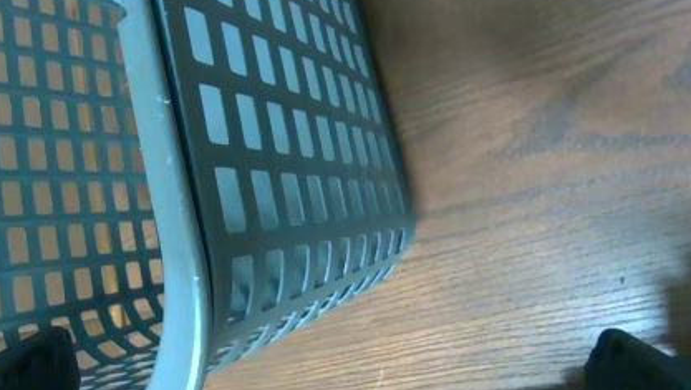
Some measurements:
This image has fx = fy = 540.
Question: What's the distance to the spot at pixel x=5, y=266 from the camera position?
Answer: 310 mm.

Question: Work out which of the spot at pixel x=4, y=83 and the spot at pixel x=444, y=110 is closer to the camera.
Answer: The spot at pixel x=4, y=83.

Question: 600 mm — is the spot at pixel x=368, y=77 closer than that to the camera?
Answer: Yes.

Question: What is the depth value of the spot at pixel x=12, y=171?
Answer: 331 mm.

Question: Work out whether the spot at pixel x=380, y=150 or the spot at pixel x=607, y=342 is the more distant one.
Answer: The spot at pixel x=380, y=150.

